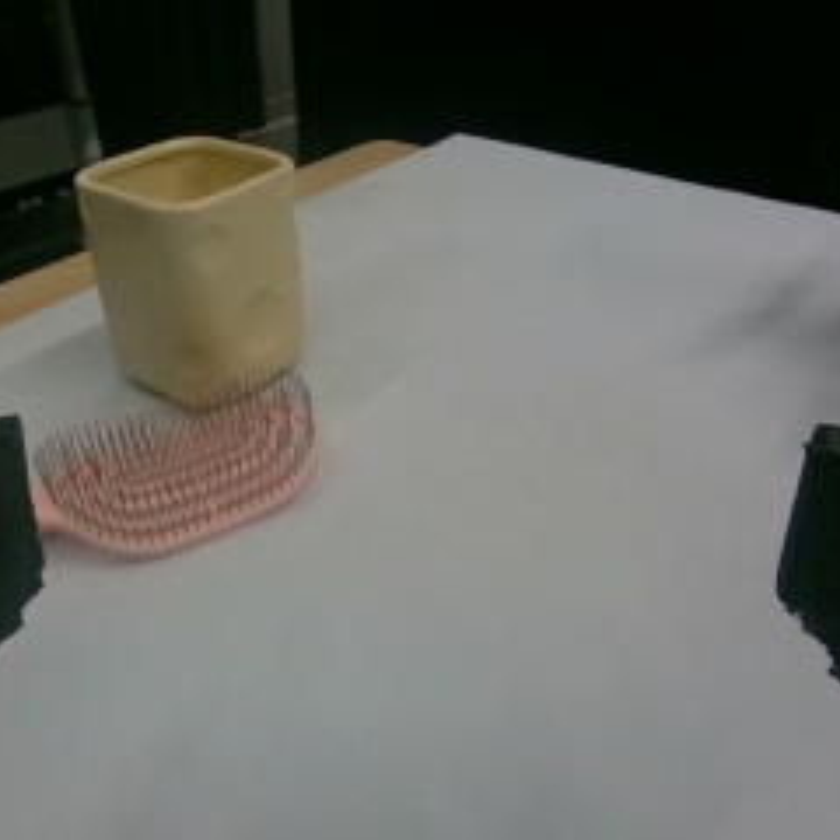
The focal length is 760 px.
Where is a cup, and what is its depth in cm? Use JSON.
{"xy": [197, 222], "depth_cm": 31.9}
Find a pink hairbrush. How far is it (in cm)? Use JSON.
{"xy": [159, 477], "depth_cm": 32.7}
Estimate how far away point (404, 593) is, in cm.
28.8
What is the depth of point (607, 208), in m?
0.581
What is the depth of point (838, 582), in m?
0.082
